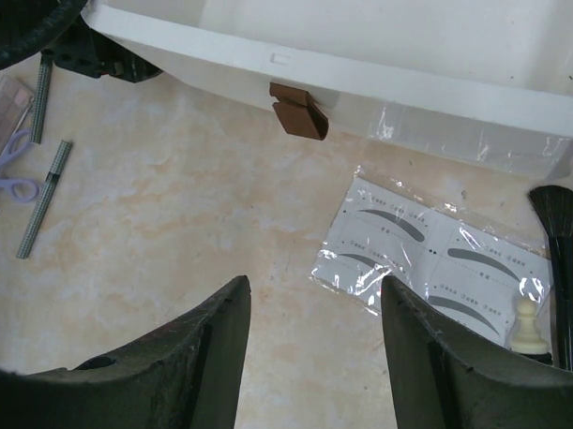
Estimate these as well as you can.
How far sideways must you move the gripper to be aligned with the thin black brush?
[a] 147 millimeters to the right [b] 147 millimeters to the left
a

